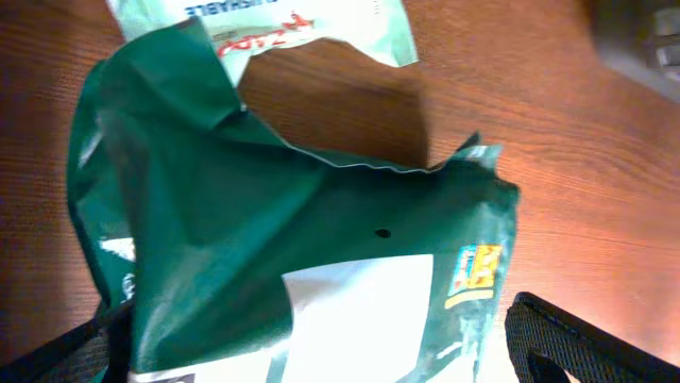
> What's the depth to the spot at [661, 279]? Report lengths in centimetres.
about 43.6 centimetres
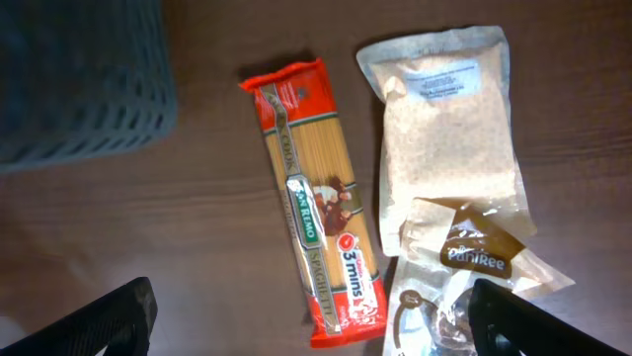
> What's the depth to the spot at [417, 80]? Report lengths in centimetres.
about 33.4 centimetres
